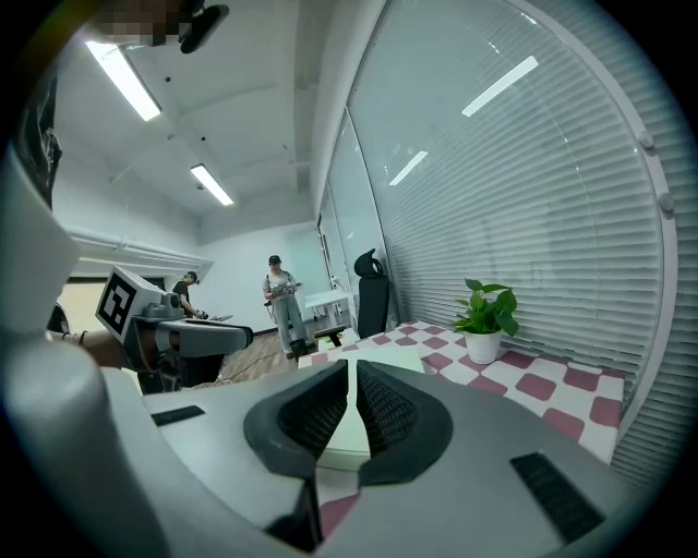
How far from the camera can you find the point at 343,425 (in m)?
0.278

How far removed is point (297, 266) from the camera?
3.922m

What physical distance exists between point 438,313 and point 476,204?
48.2 cm

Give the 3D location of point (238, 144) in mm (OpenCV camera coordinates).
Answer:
(-1841, -2212, 1921)

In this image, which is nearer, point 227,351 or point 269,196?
point 227,351

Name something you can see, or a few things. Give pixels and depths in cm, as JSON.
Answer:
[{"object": "person", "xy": [285, 293], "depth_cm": 229.9}, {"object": "panel", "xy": [382, 354], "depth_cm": 43.9}]

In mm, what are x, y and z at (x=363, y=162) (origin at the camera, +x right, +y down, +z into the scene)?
(89, -819, 1013)

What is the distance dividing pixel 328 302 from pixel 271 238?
2.679m

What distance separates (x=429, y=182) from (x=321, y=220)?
308.8cm

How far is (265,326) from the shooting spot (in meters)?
3.688

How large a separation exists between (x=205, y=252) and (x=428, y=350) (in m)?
4.960

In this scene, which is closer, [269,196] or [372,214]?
[372,214]

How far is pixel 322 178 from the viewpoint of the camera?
2.266 metres

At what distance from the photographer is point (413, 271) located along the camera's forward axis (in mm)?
822

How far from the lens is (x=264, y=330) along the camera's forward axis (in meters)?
3.682

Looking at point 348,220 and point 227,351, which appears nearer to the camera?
point 227,351

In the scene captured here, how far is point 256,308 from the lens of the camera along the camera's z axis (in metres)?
3.656

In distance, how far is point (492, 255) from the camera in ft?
1.334
